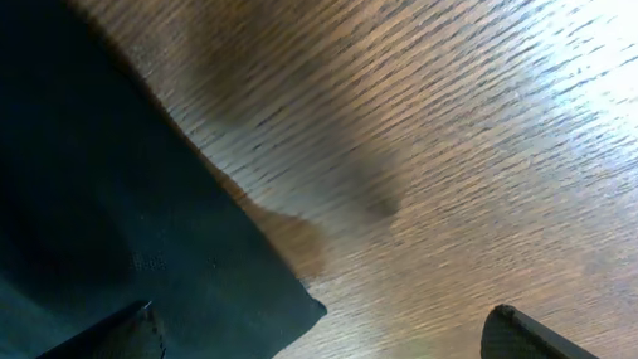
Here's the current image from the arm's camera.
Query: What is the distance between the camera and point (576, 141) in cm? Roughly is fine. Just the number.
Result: 10
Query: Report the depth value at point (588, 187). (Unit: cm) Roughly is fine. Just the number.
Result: 11
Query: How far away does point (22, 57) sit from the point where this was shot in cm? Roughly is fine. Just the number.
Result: 9
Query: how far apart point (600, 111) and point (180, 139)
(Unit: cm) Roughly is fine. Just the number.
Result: 10
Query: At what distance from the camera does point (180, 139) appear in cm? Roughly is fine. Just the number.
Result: 10
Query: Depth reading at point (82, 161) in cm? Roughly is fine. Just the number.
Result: 11
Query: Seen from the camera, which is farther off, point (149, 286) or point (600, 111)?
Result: point (149, 286)
